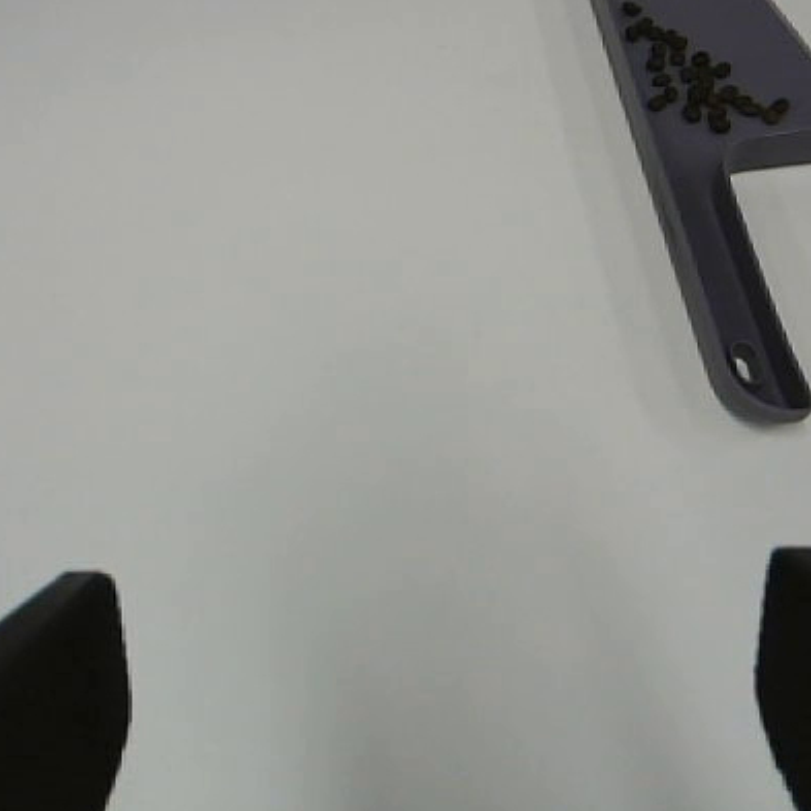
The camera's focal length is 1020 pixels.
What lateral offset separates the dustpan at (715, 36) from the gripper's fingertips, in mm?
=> Right: 142 mm
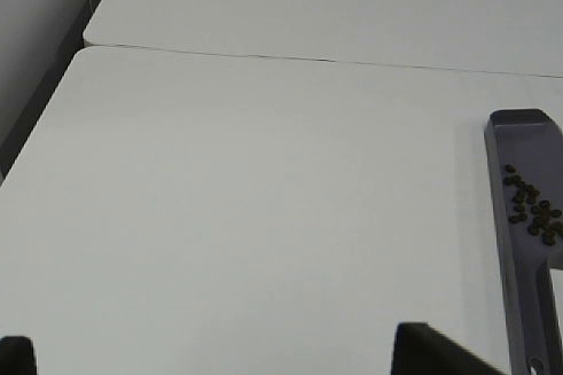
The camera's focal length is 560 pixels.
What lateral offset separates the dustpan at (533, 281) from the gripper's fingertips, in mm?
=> Right: 255 mm
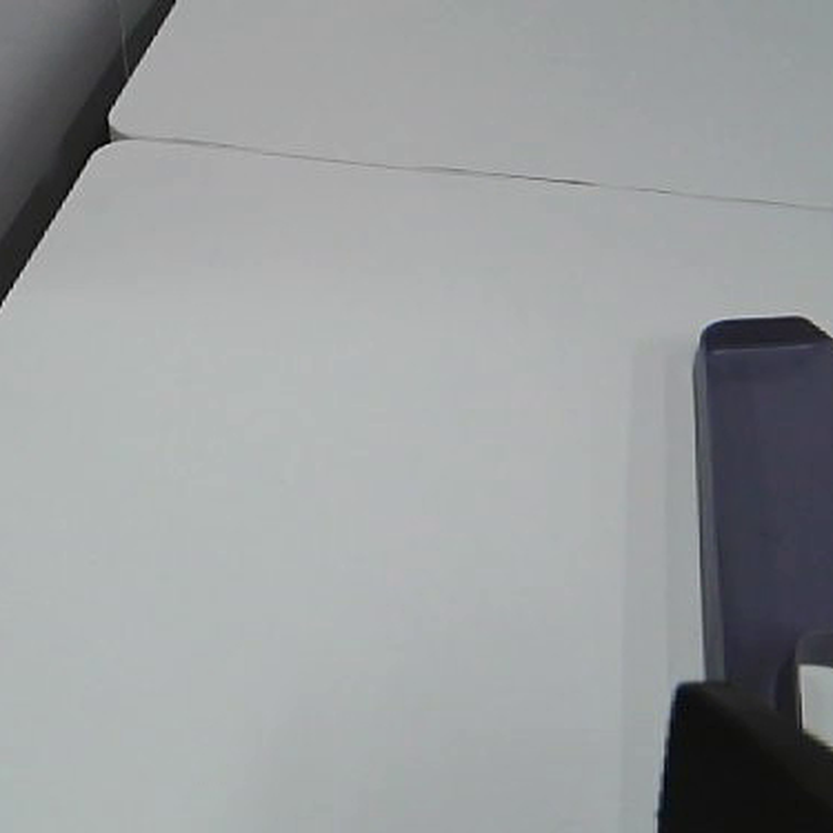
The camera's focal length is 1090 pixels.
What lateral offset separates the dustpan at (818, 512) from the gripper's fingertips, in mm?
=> Right: 232 mm
